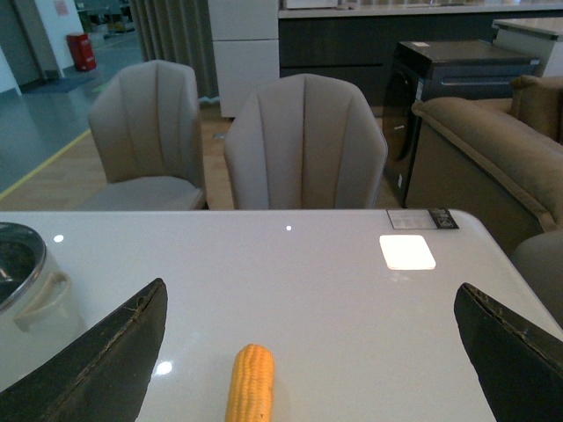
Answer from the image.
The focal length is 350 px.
> how far apart pixel (326,382) and the brown sofa at (475,133)
[centimetres] Tell me briefly.
~115.0 cm
> what's the gap in depth from pixel (194,406) to pixel (350,118)
[centimetres] Tell me briefly.
By about 62.9 cm.
> What distance separates the grey shell-backed chair at (303,146) from the camera? [centimetres] Tell me briefly.
Roughly 108.7 cm from the viewpoint.
> How far is it from pixel (488,361) over to the grey shell-backed chair at (303,146)? [centimetres] Tell me briefly.
Approximately 103.3 cm.
> How far does the camera sit from pixel (326,382)? [centimetres] Answer in a sentence.
Its depth is about 43.0 cm.
> Estimate how far pixel (493,409) lies from pixel (350,118) in the physical scene. [centimetres] Tell me briefly.
Straight line: 101.2 cm.
